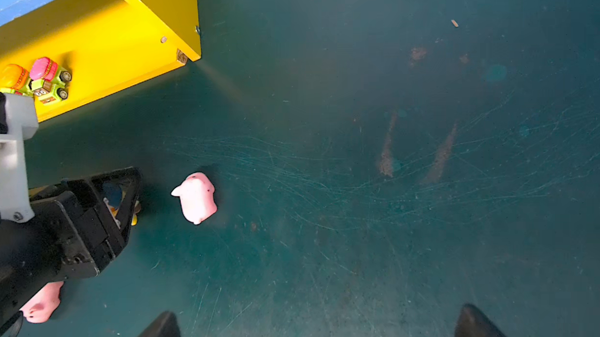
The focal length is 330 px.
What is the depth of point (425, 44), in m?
0.319
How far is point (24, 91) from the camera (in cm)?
42.6
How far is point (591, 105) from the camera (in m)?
0.262
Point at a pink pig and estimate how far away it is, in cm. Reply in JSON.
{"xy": [197, 190], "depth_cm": 31.6}
